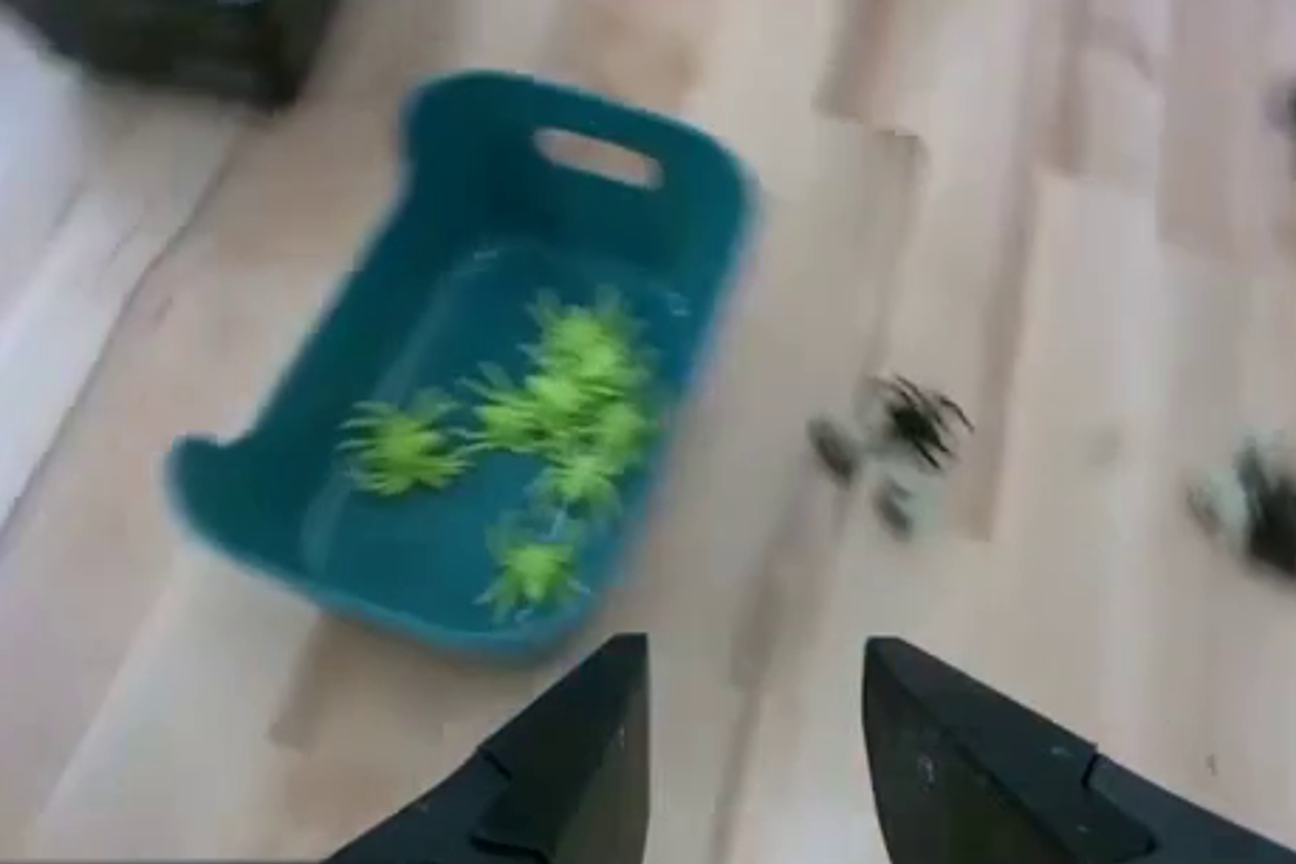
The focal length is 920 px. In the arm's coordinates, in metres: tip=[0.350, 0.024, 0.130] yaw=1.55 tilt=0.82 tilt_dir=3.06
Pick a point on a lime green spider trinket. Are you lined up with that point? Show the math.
Lime green spider trinket: pixel (402, 456)
Where the gripper would land if lowered straight down: (683, 837)
Gap right in the picture: about -0.080 m
Gap up in the picture: about 0.099 m
Picture right, in the arm's axes = (cos(yaw), sin(yaw)) = (cos(1.55), sin(1.55)) = (0.021, 1.000)
Picture up, in the arm's axes = (-sin(yaw), cos(yaw)) = (-1.000, 0.021)
Move = gap right * picture right + gap up * picture up = -0.080 * (0.021, 1.000) + 0.099 * (-1.000, 0.021) = (-0.101, -0.078) m
Goal = tip + move = (0.350, 0.024) + (-0.101, -0.078) = (0.249, -0.054) m
Length of the move = sqrt((-0.101)^2 + (-0.078)^2) = 0.128 m
Lined up (within 0.02 m)? 0.128 >= 0.02, so no
